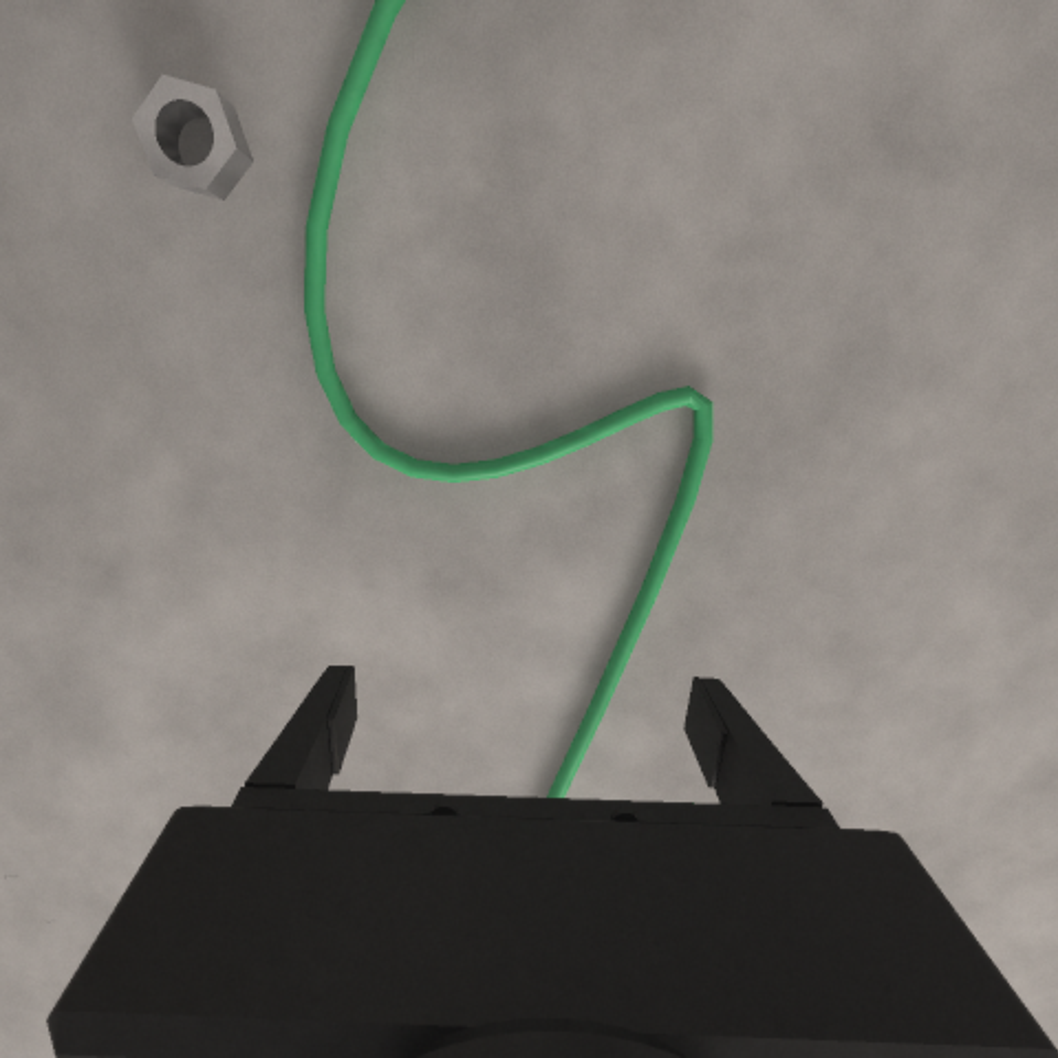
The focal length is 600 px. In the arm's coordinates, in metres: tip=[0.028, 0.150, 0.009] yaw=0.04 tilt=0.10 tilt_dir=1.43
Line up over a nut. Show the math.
Nut: at (168, 126)
Spot straight below the gripper: (511, 600)
Error right in the image: about -0.107 m
Error up in the image: about 0.149 m
Image right, in the arm's axes = (cos(yaw), sin(yaw)) = (cos(0.04), sin(0.04)) = (0.999, 0.040)
Image up, in the arm's axes = (-sin(yaw), cos(yaw)) = (-0.040, 0.999)
Move = error right * image right + error up * image up = -0.107 * (0.999, 0.040) + 0.149 * (-0.040, 0.999) = (-0.113, 0.145) m
Target = tip + move = (0.028, 0.150) + (-0.113, 0.145) = (-0.085, 0.295) m
Distance to move = sqrt((-0.113)^2 + 0.145^2) = 0.184 m
Lined up before moving (within 0.02 m)? 0.184 >= 0.02, so no
